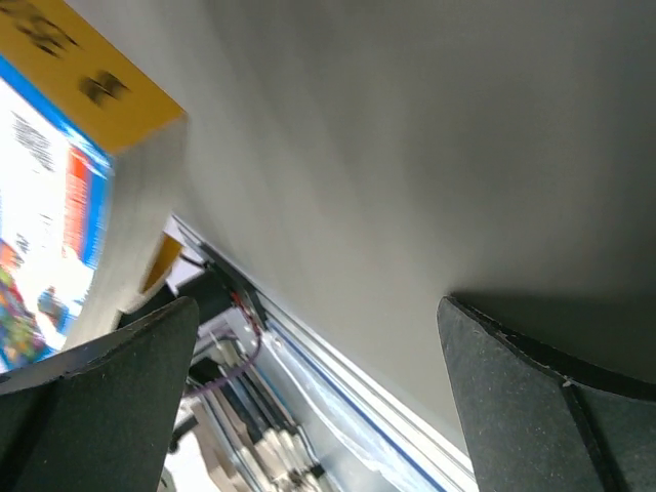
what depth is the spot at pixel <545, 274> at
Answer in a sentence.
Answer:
Relative to the camera, the spot at pixel <545, 274> sits at a depth of 4.1 inches.
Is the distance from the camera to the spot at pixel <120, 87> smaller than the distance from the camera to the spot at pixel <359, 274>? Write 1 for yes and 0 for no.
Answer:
1
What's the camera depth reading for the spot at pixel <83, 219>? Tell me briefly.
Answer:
The depth of the spot at pixel <83, 219> is 3.4 inches.
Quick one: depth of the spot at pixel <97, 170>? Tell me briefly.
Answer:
The spot at pixel <97, 170> sits 2.9 inches from the camera.
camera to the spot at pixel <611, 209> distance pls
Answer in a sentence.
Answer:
The camera is separated from the spot at pixel <611, 209> by 3.2 inches.
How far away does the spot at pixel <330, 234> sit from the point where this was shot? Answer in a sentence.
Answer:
The distance between the lens and the spot at pixel <330, 234> is 8.1 inches.
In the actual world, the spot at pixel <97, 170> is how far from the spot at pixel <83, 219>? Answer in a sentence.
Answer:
Measured point to point, the spot at pixel <97, 170> and the spot at pixel <83, 219> are 0.7 inches apart.
